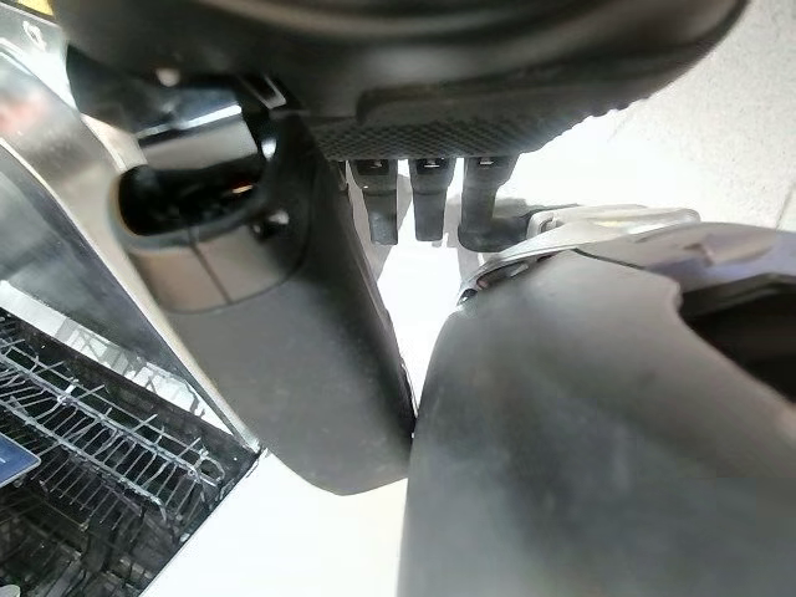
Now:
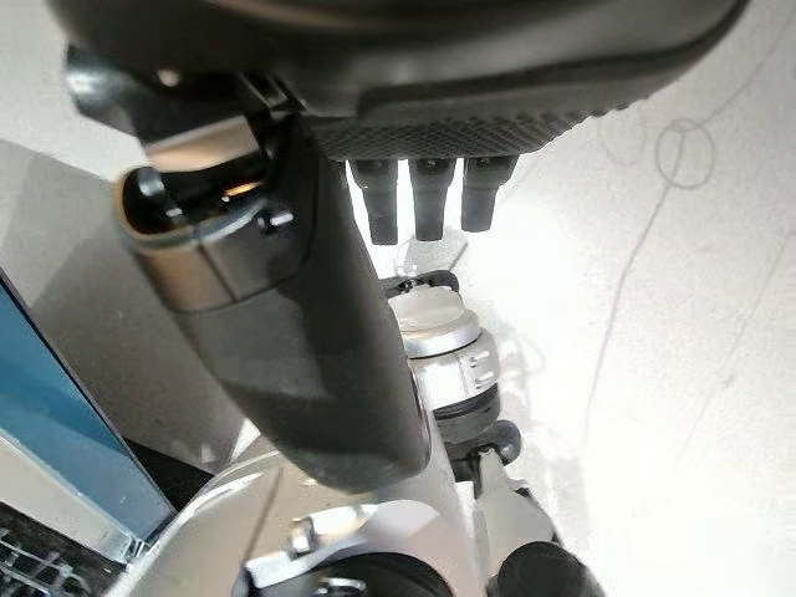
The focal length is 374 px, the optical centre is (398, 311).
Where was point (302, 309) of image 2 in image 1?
on the gripper
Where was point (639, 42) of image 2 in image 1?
on the gripper
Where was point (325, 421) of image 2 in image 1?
on the gripper
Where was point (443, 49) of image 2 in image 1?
on the gripper
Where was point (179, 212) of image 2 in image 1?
on the gripper
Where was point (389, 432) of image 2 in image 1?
on the gripper
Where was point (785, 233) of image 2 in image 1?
out of view
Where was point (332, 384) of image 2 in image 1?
on the gripper
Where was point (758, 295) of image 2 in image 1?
out of view
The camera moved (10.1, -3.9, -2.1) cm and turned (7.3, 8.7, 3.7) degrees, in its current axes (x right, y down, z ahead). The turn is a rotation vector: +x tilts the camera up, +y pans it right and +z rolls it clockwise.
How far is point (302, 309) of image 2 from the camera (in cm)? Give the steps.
In image 1: it moves with the camera, so can't triangulate
Depth ~ 6.0 cm
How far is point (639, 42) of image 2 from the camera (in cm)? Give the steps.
In image 1: it moves with the camera, so can't triangulate
Depth ~ 5.0 cm
